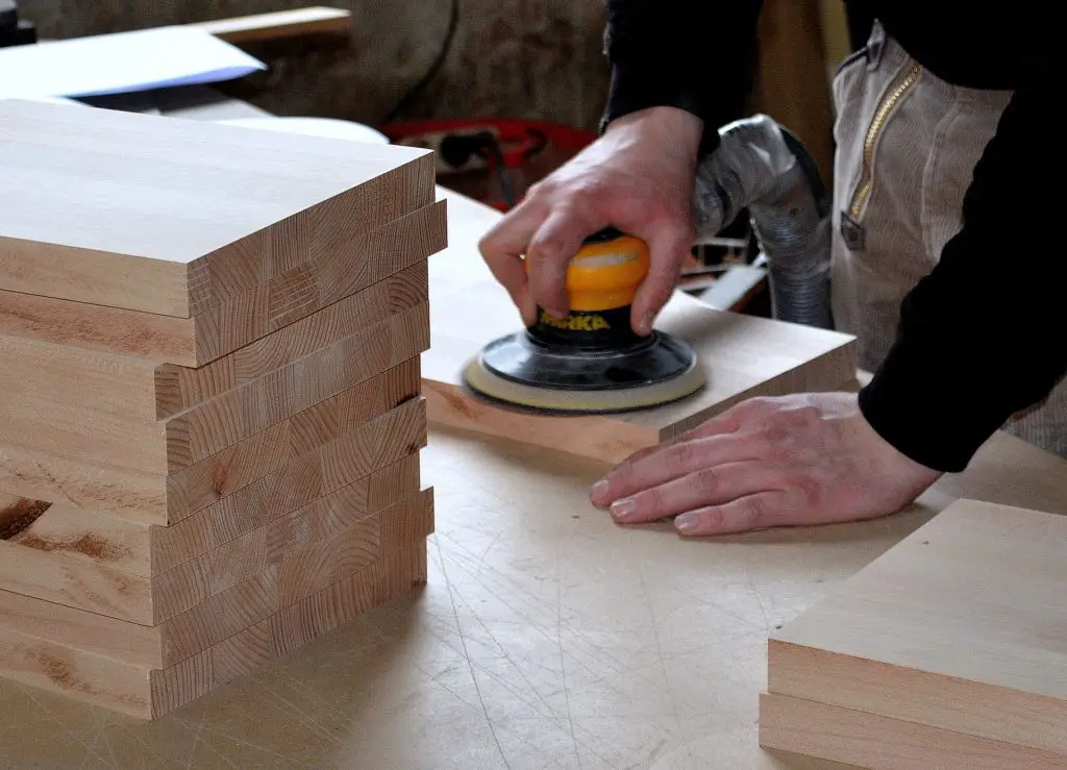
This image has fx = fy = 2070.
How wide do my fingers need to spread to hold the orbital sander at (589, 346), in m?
0.12
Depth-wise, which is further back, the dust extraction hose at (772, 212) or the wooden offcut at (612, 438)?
dust extraction hose
